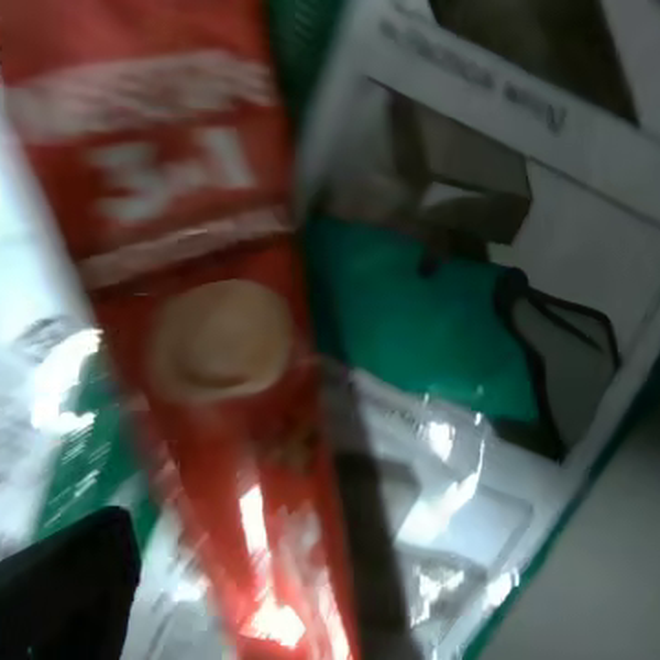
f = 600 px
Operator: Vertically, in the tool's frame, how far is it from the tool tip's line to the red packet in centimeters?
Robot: up by 6.8 cm
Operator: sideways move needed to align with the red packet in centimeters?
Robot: left by 3.3 cm
